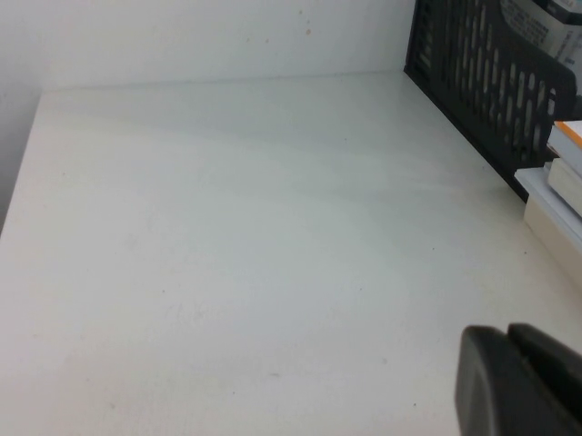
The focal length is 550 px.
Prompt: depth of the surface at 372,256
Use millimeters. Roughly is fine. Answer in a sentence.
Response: Seen from the camera, the surface at 372,256 lies at a depth of 387 mm.

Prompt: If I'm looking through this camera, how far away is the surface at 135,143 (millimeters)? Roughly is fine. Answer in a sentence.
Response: The image puts the surface at 135,143 at a depth of 497 mm.

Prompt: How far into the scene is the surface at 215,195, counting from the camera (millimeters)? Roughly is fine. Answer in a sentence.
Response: The camera sees the surface at 215,195 at a depth of 439 mm.

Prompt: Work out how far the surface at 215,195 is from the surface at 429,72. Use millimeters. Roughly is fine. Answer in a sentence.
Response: Between the surface at 215,195 and the surface at 429,72, the distance is 289 mm.

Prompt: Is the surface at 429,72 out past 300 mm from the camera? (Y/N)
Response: Y

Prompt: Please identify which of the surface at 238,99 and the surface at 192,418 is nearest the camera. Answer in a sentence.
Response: Out of the surface at 238,99 and the surface at 192,418, closest to the camera is the surface at 192,418.

